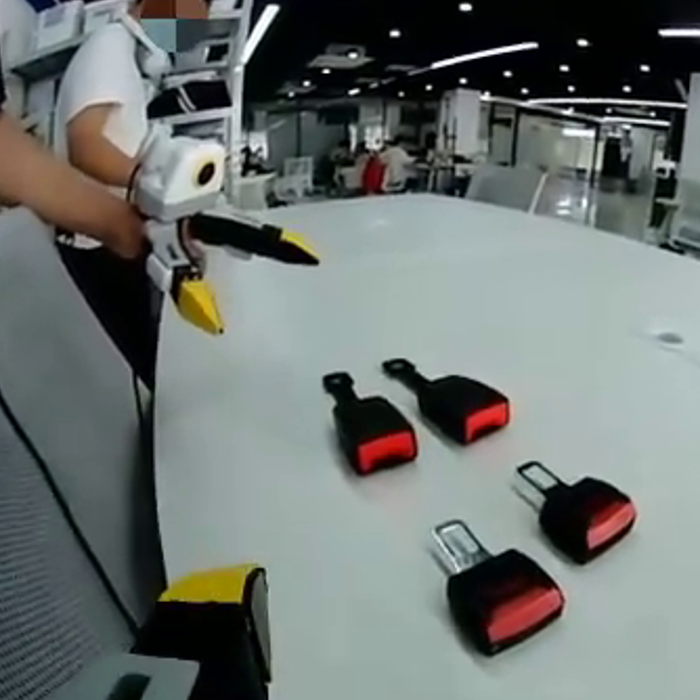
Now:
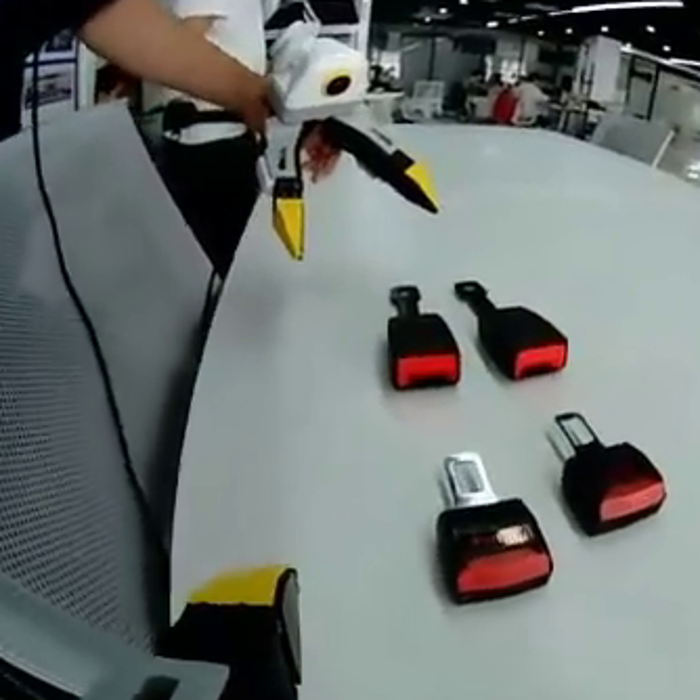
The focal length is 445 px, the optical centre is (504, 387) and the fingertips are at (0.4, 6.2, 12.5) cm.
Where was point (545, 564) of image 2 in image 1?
[558, 598]
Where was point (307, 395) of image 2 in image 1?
[274, 494]
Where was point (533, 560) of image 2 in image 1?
[546, 597]
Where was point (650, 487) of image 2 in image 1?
[621, 509]
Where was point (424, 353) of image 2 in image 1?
[379, 435]
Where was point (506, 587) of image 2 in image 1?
[529, 628]
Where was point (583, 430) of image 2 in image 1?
[544, 475]
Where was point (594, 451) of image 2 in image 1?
[561, 491]
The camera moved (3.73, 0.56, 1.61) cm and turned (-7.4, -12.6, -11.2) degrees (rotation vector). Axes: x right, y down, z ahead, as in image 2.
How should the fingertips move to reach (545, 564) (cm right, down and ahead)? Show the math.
Same point in image 1: (558, 598)
Lens distortion: large, but it has little effect on this depth
Corrected for the turn = (558, 598) rotated by (7.4, 12.6, 11.2) degrees = (618, 554)
Disparity in x = 618 - 545 = 73 px
Pixels from centre = 618 - 504 = 114 px
Depth = (focal length × move right - pixels from centre × move ahead) / disparity = (445 × 3.73 - 114 × 1.61) / 73 = (1659.85 - 183.54) / 73 = 1476.31 / 73 = 20.2 cm
Right of the camera ≈ 2.0 cm
Down from the camera ≈ 8.6 cm
Offset = (right, down, depth) - fingertips = (2.0, 8.6, 20.2) - (0.4, 6.2, 12.5) = (1.6, 2.4, 7.7) cm
Between the fingers? no
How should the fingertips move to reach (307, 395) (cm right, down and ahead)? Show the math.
Same point in image 1: (274, 494)
Lens distortion: too large to triangulate
Estimated depth ≈ 31.2 cm
Right of the camera ≈ -14.9 cm
Down from the camera ≈ 0.6 cm
Offset = (right, down, depth) - fingertips = (-14.9, 0.6, 31.2) - (0.4, 6.2, 12.5) = (-15.3, -5.6, 18.7) cm
Between the fingers? no
